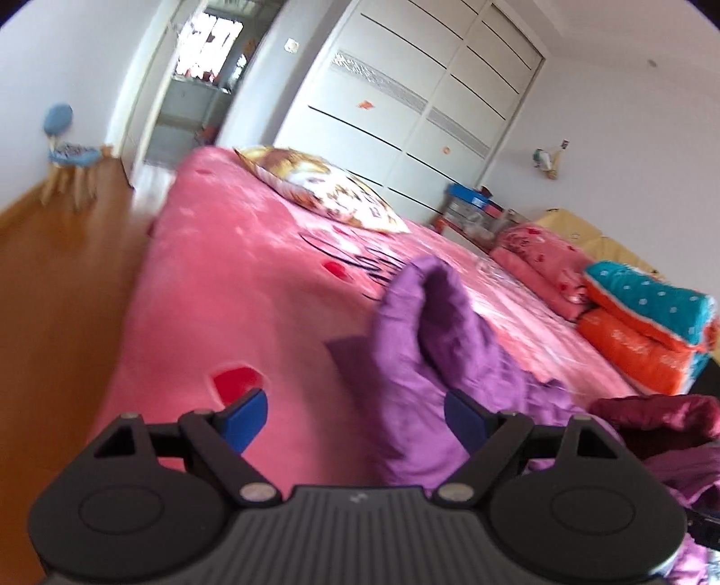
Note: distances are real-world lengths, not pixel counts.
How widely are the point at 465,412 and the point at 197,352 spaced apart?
0.178 m

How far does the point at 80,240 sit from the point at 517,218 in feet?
8.081

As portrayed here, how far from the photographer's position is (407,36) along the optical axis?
5.112 ft

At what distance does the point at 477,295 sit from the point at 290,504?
775mm

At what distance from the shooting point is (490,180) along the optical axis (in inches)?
92.03

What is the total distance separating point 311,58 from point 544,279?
72.61 inches

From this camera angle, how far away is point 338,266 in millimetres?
476

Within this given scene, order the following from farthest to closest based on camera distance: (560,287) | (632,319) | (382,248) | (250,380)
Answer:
(560,287)
(632,319)
(382,248)
(250,380)

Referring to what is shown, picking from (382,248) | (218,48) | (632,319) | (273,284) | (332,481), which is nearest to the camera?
(332,481)

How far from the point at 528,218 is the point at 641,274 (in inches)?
45.22

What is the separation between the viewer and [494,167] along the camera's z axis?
2.321m

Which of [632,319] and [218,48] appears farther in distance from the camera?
[218,48]

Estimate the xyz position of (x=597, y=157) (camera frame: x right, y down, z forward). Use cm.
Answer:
(156.4, -102.9, 159.0)

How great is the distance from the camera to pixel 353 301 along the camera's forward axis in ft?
1.323

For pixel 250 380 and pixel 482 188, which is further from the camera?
pixel 482 188

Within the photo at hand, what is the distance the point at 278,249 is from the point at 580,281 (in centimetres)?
135.5

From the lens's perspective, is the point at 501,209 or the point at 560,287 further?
the point at 501,209

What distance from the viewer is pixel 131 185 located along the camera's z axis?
4.874ft

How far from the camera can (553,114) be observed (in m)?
1.854

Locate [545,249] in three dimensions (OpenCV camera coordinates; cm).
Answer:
(92.1, -32.4, 143.8)

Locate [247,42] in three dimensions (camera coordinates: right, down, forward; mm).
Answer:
(-1183, -2965, 2602)

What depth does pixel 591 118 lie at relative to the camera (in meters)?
1.591

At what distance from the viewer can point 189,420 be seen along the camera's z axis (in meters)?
0.086
